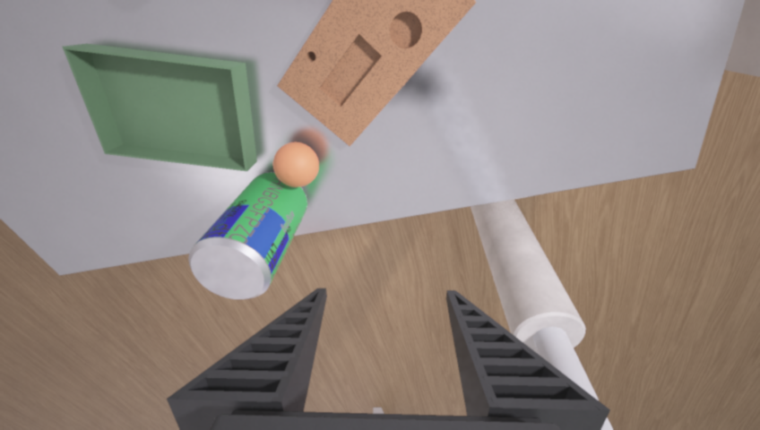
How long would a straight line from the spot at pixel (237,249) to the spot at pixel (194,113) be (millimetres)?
roughly 159 mm

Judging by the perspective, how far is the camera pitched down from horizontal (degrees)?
roughly 57°

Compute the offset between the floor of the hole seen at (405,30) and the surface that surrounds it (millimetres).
roughly 9 mm

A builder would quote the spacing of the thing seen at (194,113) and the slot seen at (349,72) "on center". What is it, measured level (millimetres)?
roughly 173 mm

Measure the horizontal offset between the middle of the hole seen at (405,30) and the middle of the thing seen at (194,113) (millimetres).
roughly 225 mm

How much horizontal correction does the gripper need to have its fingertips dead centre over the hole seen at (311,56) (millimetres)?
roughly 110 mm

